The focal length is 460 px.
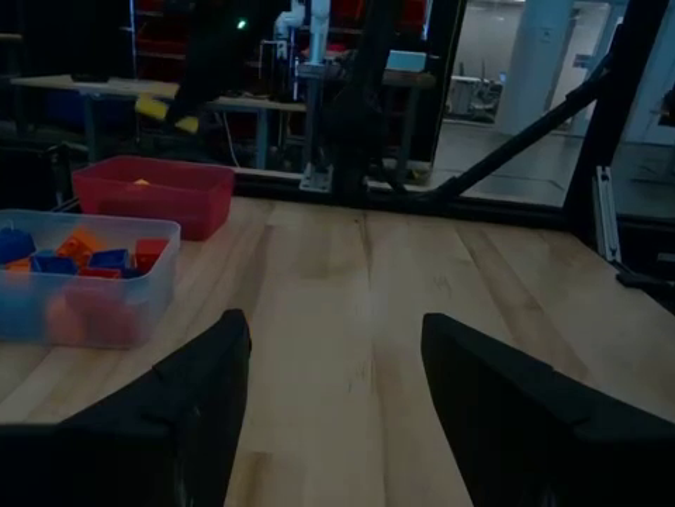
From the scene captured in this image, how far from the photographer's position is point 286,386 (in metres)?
0.337

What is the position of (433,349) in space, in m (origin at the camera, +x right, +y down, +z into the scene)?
(0.021, 0.021, 0.102)

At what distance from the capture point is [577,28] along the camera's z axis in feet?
13.189

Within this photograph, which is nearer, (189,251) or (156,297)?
(156,297)

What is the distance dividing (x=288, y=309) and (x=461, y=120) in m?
4.438

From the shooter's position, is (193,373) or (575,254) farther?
(575,254)

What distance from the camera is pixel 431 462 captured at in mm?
290

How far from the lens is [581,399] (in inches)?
2.68

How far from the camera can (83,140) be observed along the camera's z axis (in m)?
2.862

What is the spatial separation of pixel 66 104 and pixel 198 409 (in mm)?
3442

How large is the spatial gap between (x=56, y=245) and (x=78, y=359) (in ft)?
0.484

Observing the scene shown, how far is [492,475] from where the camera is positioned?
7.9 centimetres

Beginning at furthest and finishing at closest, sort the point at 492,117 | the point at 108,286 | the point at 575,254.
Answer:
the point at 492,117 → the point at 575,254 → the point at 108,286

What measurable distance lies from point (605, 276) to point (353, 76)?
44.2cm

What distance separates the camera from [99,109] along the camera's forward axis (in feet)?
9.489

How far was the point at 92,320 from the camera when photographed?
1.094 feet

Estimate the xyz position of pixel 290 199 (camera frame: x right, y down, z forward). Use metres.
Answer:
(-0.079, -0.089, 0.746)

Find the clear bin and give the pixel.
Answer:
(38, 275)
